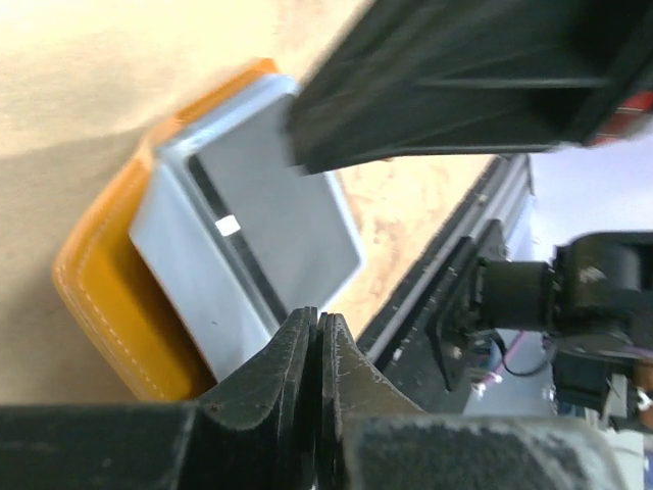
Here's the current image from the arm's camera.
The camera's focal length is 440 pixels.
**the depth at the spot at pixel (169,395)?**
approx. 130 mm

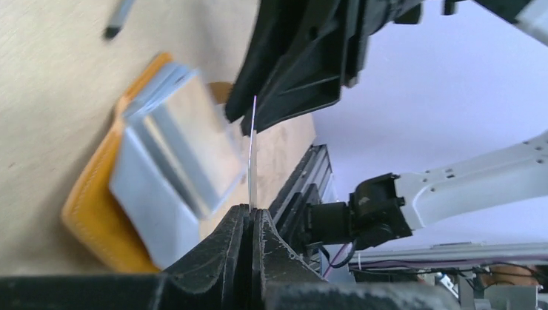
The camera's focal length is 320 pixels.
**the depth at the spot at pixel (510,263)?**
approx. 679 mm

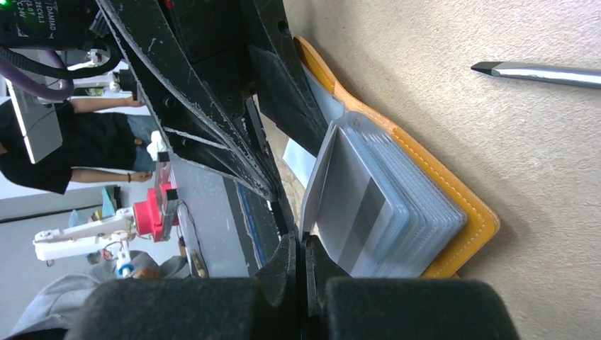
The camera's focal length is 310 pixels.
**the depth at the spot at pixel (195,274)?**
approx. 635 mm

